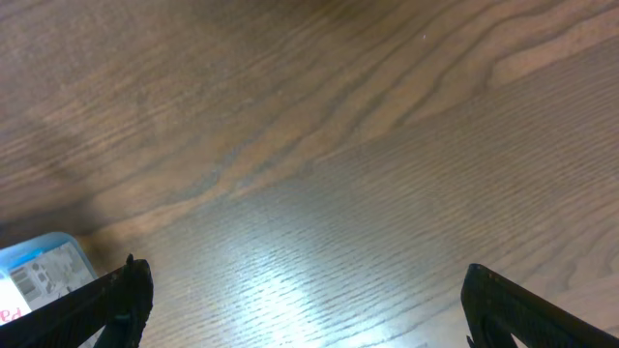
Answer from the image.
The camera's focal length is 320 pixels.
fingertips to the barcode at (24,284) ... 0.221m
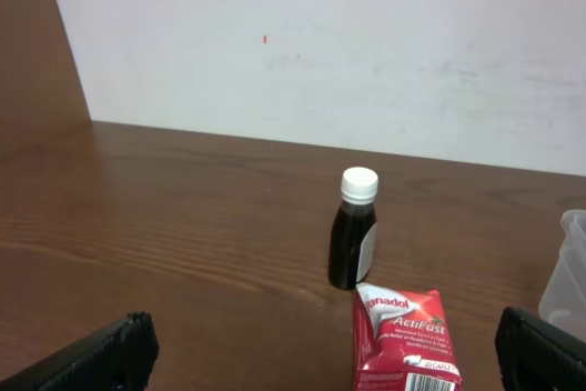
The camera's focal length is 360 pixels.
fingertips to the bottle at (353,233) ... 0.218m
